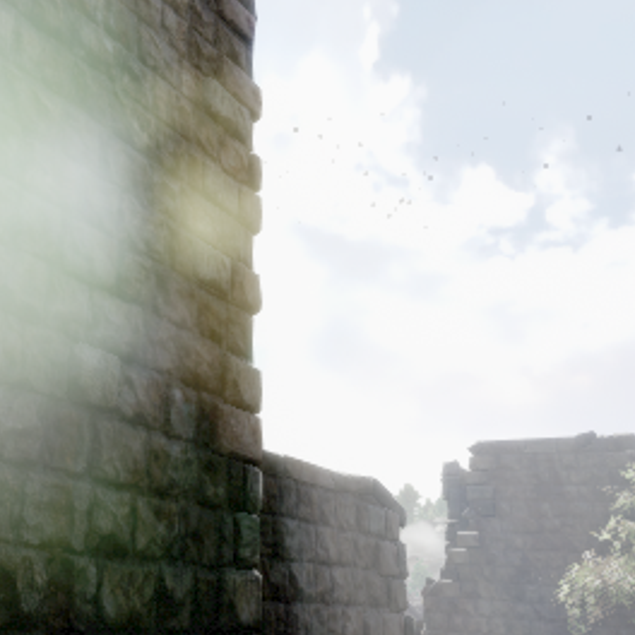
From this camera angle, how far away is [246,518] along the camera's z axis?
20.7 feet

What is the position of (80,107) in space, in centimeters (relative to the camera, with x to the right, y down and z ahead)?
(-169, -151, 521)

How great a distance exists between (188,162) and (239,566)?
3225mm

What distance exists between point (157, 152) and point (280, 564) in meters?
4.98

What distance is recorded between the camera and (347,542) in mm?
10494

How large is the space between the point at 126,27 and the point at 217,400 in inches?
123

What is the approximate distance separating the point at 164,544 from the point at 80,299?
177 cm

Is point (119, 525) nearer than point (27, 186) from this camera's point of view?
No

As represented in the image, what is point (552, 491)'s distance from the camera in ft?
77.8

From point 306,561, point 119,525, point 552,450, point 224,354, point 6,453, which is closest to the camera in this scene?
point 6,453

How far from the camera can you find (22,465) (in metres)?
4.32

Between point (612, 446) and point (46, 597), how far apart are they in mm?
21240

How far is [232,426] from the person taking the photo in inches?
247

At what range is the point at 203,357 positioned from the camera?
20.2ft

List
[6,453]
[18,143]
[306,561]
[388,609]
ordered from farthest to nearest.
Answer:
1. [388,609]
2. [306,561]
3. [18,143]
4. [6,453]

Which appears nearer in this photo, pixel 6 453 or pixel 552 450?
pixel 6 453

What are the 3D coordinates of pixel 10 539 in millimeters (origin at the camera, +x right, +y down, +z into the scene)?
(-1684, 1221, 4177)

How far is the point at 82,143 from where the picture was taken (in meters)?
5.18

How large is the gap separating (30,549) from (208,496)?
1815 mm

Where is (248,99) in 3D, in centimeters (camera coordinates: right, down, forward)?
(-68, -217, 751)

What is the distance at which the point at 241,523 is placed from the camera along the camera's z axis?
245 inches

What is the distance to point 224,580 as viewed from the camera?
5.89 meters

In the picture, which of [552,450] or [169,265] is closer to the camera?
[169,265]
